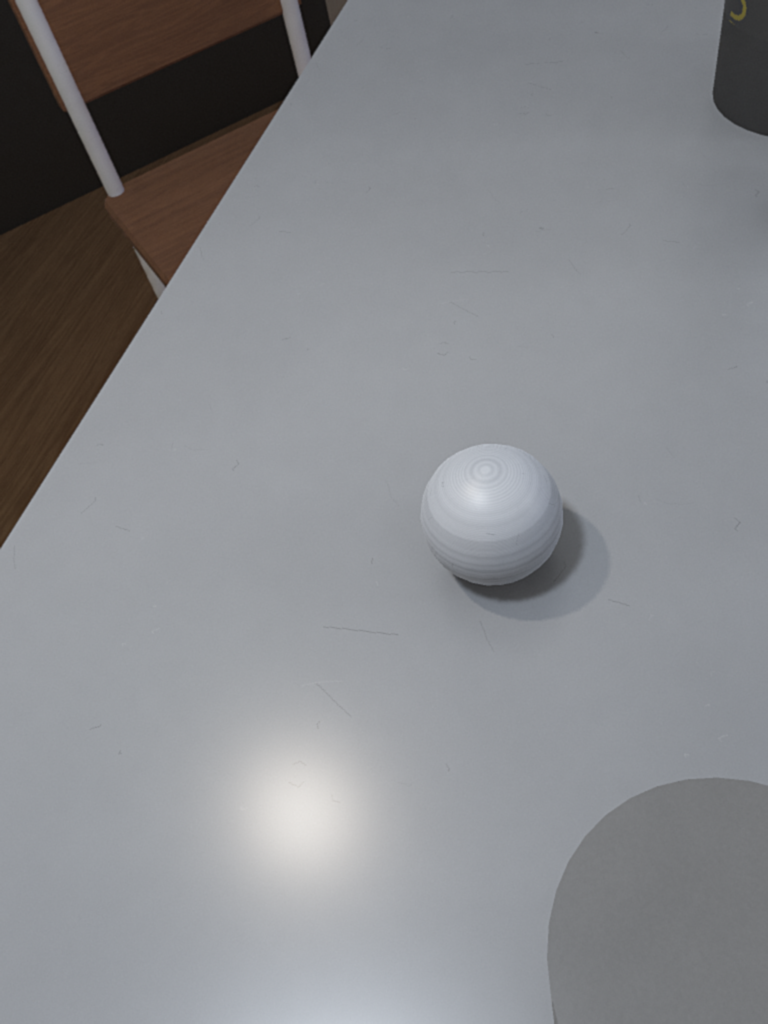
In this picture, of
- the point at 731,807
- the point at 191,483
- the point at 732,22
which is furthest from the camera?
the point at 732,22

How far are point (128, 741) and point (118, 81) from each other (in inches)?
51.67

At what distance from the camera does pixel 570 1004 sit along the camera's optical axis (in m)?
0.127

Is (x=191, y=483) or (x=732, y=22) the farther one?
(x=732, y=22)

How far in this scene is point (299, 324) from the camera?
36.1 cm

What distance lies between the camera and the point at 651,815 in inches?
5.57

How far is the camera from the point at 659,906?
133 millimetres

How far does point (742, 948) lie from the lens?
128mm

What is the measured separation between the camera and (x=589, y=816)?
0.221 metres

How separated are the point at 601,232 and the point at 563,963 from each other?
1.005ft

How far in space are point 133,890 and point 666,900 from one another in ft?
0.504

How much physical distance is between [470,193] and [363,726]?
0.862 feet

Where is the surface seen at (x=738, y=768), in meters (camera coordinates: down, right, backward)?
(0.067, 0.093, -0.222)

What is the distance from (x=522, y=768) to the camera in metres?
0.232

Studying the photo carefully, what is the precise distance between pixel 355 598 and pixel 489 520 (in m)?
0.059

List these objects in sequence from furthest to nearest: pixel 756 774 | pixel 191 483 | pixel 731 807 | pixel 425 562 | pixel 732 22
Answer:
pixel 732 22 > pixel 191 483 > pixel 425 562 > pixel 756 774 > pixel 731 807

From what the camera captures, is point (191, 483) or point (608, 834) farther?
point (191, 483)

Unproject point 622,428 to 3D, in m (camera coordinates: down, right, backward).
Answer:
(-0.029, 0.083, -0.297)

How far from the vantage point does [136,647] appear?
0.277 m

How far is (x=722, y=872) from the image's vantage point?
0.441 ft

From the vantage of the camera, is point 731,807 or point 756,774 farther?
point 756,774

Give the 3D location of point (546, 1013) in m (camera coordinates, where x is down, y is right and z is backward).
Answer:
(0.116, 0.038, -0.197)
